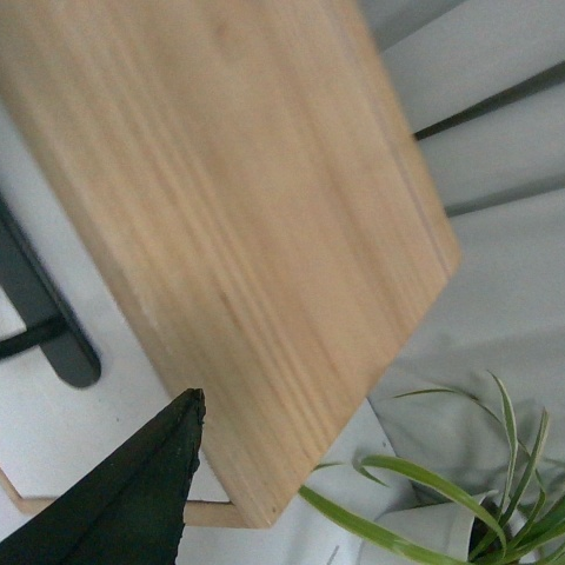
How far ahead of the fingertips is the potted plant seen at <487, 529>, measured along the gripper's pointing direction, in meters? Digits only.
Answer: 0.183
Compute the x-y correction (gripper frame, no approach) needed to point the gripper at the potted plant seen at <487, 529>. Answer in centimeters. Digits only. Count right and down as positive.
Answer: 12.8, 33.5
